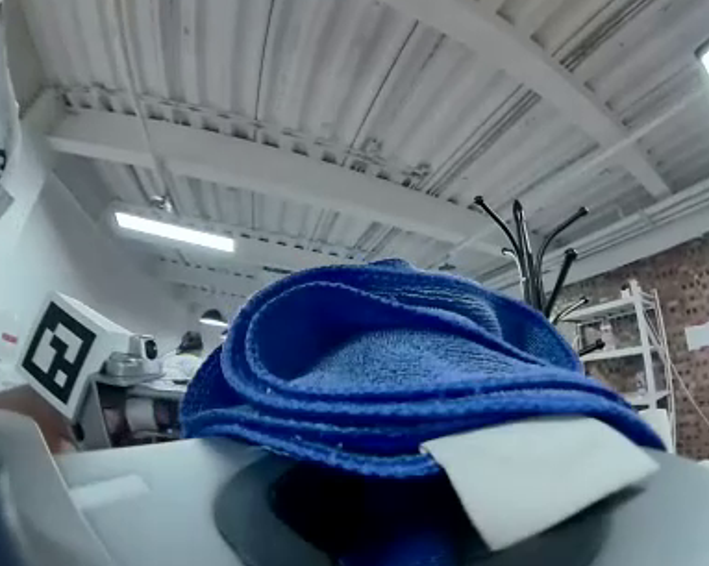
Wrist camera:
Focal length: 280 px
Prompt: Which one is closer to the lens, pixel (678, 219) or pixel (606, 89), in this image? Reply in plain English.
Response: Pixel (606, 89) sits closer.

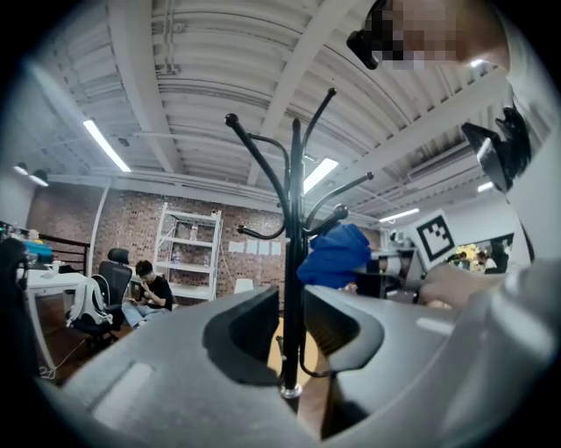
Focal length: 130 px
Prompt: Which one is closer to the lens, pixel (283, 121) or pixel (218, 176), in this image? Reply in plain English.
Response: Pixel (283, 121) sits closer.

